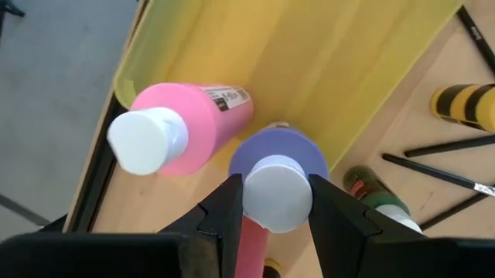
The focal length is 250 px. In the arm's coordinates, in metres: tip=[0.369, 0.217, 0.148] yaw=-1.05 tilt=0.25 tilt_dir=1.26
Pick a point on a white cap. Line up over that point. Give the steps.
White cap: at (147, 135)
Where the gripper would land: (273, 185)
Offset right in the image ≈ -0.051 m
Offset up in the image ≈ 0.022 m
Image right, in the arm's axes = (cos(yaw), sin(yaw)) = (cos(-1.05), sin(-1.05)) = (0.498, -0.867)
Image up, in the arm's axes = (-sin(yaw), cos(yaw)) = (0.867, 0.498)
Move = offset right * image right + offset up * image up = -0.051 * (0.498, -0.867) + 0.022 * (0.867, 0.498) = (-0.006, 0.055) m
Target = tip + move = (0.369, 0.217) + (-0.006, 0.055) = (0.363, 0.272) m
Distance to move = sqrt((-0.006)^2 + 0.055^2) = 0.055 m
Lined up already (within 0.02 m)? 0.055 >= 0.02, so no
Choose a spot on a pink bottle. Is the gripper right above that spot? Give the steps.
Pink bottle: at (184, 118)
Where the gripper would land: (273, 185)
Offset right in the image ≈ -0.043 m
Offset up in the image ≈ 0.027 m
Image right, in the arm's axes = (cos(yaw), sin(yaw)) = (cos(-1.05), sin(-1.05)) = (0.498, -0.867)
Image up, in the arm's axes = (-sin(yaw), cos(yaw)) = (0.867, 0.498)
Move = offset right * image right + offset up * image up = -0.043 * (0.498, -0.867) + 0.027 * (0.867, 0.498) = (0.002, 0.051) m
Target = tip + move = (0.369, 0.217) + (0.002, 0.051) = (0.371, 0.268) m
Distance to move = sqrt(0.002^2 + 0.051^2) = 0.051 m
Lined up (within 0.02 m)? 0.051 >= 0.02, so no
